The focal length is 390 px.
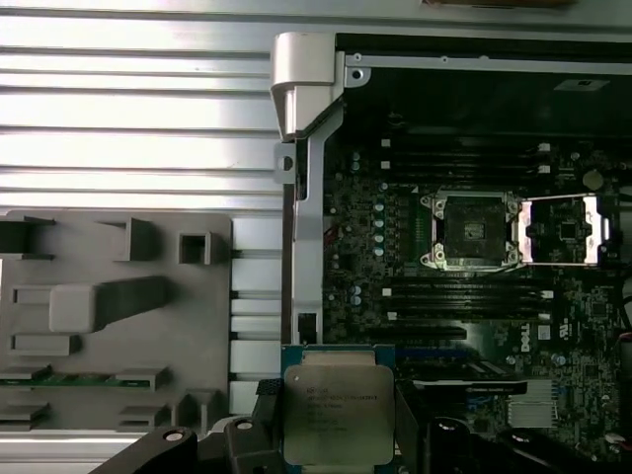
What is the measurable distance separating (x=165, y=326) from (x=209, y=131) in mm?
195

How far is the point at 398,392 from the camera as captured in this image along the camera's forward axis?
14.5 cm

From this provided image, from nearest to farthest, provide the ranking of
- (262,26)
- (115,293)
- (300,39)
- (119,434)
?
(300,39) → (115,293) → (119,434) → (262,26)

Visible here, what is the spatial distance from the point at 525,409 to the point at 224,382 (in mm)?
283

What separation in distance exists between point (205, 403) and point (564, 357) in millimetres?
333

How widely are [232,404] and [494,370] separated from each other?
23.9cm

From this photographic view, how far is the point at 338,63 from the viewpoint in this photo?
0.222 metres

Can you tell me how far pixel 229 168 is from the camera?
388 millimetres

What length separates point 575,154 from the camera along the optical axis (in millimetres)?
373

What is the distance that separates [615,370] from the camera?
368 mm

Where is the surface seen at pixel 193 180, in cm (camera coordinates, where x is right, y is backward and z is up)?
(-11.9, -38.7, 6.0)

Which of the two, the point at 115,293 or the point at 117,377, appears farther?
the point at 117,377

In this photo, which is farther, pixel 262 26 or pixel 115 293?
pixel 262 26

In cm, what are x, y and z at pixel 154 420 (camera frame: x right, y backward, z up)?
(-14.2, -34.7, -16.0)

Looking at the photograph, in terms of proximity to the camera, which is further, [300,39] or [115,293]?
[115,293]

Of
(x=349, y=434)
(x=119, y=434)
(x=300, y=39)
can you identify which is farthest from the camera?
(x=119, y=434)

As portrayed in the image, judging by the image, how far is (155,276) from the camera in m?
0.368

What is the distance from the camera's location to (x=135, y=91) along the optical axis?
1.277 feet

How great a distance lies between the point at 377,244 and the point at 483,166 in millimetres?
125

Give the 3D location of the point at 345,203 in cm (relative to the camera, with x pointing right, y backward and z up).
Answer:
(2.9, -36.7, 3.5)

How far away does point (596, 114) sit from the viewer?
31.0 cm

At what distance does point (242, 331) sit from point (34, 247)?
0.712 ft

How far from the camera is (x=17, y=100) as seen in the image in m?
0.387
